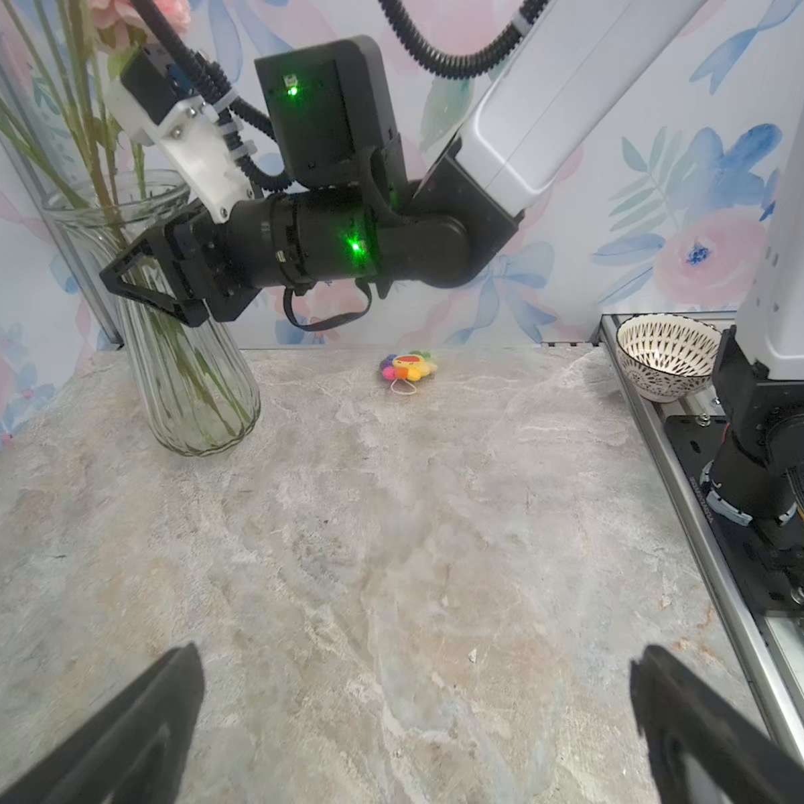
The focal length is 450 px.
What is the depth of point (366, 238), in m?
0.275
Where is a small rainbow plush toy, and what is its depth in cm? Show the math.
Location: (410, 366)
Endpoints: (381, 371), (434, 363)
Apparent size = √((434 - 381)² + (371 - 363)²) = 54 px
Physical size ≈ 6.5 cm
Depth = focal length × physical size / apparent size = 450 × 6.5 / 54 = 54.2 cm
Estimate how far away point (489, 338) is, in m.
0.676
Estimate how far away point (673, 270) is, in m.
0.594
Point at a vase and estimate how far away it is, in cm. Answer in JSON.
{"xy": [200, 392], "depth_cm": 42.7}
